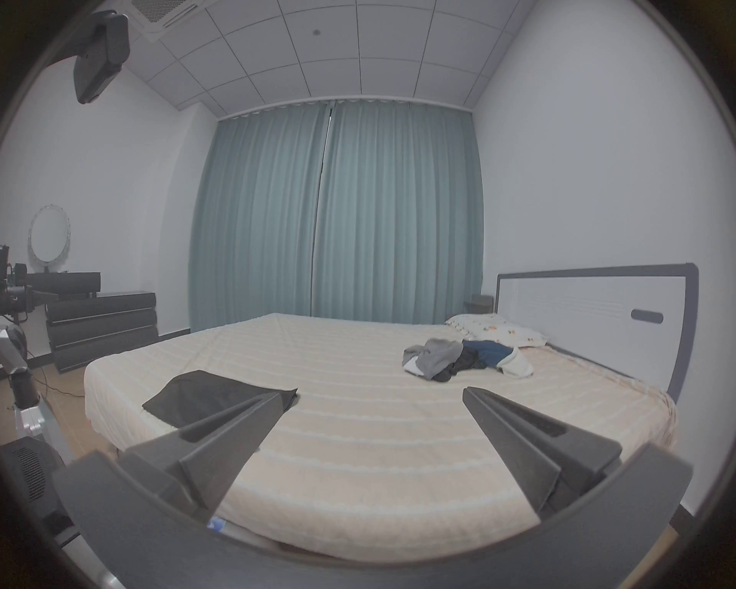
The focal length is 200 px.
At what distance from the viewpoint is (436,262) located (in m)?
1.840

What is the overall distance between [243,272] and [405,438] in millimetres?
2139

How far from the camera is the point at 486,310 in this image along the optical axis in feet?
5.346

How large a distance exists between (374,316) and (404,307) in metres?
0.300

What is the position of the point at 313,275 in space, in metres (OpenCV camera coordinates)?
(-0.527, -0.191, 1.875)

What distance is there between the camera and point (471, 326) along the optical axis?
1.183 m

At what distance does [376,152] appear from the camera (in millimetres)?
1792

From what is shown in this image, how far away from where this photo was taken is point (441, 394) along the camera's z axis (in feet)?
1.764

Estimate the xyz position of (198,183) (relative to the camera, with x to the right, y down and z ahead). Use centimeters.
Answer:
(-212.6, -140.5, 179.5)

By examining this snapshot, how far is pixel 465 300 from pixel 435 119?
2.075 meters

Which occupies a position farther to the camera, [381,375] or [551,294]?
[551,294]

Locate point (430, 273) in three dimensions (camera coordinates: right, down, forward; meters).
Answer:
(0.600, -0.212, 1.850)

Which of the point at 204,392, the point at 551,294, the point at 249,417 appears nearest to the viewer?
the point at 249,417

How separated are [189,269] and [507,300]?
130.69 inches

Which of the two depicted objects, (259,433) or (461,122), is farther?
(461,122)

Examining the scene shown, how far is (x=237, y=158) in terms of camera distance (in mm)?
1811

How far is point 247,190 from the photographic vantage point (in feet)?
6.014

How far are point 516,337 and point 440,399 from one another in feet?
2.394

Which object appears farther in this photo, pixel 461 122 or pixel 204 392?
pixel 461 122

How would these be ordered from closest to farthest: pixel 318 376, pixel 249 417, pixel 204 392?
pixel 249 417 → pixel 204 392 → pixel 318 376

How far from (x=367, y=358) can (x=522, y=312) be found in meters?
1.140

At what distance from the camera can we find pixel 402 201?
181.0 cm

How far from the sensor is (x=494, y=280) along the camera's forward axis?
1.603m
